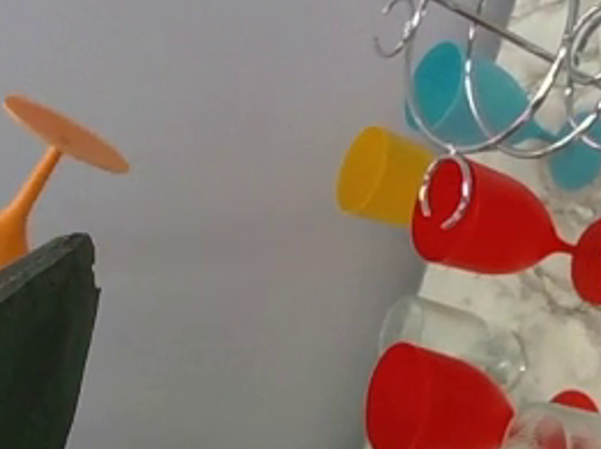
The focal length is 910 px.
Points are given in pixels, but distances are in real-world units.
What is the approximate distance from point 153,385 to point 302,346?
0.528ft

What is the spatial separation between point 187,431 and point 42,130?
0.550 metres

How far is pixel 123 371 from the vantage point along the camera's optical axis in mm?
927

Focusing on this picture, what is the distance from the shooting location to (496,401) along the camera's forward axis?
0.662 metres

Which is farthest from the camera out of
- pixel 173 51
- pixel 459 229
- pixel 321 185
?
pixel 321 185

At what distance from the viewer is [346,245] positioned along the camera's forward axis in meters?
0.991

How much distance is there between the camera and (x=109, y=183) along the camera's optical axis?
860 millimetres

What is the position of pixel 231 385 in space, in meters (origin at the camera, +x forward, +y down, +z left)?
(0.971, 0.165, 0.069)

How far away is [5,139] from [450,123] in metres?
0.411

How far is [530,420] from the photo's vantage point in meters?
0.605

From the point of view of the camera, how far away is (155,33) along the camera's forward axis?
881 mm

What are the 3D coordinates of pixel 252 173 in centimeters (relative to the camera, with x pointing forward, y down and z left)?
(94.0, -5.3, 4.8)

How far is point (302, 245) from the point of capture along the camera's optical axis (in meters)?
0.973

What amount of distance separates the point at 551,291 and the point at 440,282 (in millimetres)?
174

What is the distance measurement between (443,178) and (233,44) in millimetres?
332

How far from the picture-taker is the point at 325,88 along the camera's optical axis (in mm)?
953

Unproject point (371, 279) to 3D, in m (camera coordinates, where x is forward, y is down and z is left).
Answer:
(1.009, 0.060, -0.080)

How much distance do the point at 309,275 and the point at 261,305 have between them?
6.0 centimetres

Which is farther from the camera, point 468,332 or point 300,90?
point 300,90

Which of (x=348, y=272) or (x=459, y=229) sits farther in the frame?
(x=348, y=272)

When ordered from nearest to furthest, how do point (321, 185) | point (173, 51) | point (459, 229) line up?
point (459, 229), point (173, 51), point (321, 185)

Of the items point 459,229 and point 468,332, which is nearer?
point 459,229

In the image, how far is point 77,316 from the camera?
146 millimetres
